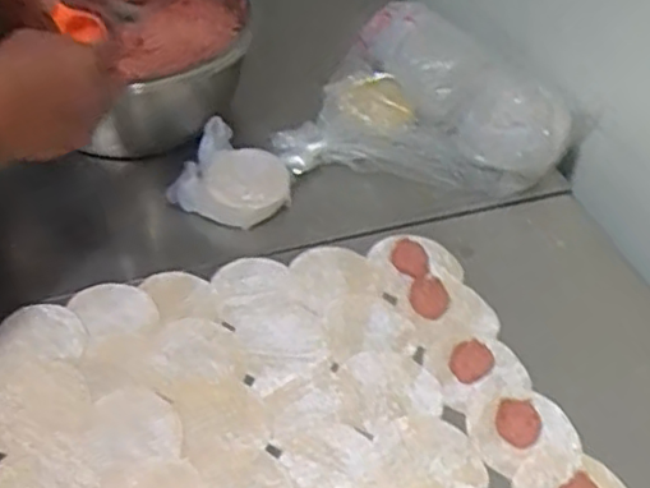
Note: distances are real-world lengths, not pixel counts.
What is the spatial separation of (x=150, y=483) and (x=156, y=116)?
1.264 ft

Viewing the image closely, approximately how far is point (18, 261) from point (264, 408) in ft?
0.959

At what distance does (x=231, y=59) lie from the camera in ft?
2.593

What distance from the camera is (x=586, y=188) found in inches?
32.99

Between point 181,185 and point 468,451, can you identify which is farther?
point 181,185

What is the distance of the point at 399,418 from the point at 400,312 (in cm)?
11.0

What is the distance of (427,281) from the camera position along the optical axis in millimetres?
710

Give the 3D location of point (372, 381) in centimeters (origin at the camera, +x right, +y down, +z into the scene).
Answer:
(3.8, 11.3, 65.0)

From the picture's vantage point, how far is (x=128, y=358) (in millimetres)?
651

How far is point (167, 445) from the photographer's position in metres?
0.597

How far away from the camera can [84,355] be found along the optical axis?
64.9 centimetres

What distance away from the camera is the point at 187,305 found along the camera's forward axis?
0.696 metres

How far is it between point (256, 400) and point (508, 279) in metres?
0.300

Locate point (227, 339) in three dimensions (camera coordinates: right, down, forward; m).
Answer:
(-0.084, 0.082, 0.672)

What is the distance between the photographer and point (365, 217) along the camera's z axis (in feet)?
2.618

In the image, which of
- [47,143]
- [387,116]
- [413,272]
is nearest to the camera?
[47,143]

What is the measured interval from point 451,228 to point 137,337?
0.337 meters

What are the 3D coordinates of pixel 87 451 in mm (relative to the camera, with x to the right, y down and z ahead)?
(-182, 160, 589)

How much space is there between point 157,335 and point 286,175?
0.208 meters

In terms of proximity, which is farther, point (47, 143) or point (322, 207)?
point (322, 207)

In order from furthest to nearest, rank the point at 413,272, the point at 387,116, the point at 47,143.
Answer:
the point at 387,116, the point at 413,272, the point at 47,143

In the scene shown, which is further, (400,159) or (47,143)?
(400,159)

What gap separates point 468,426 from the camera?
0.627 metres
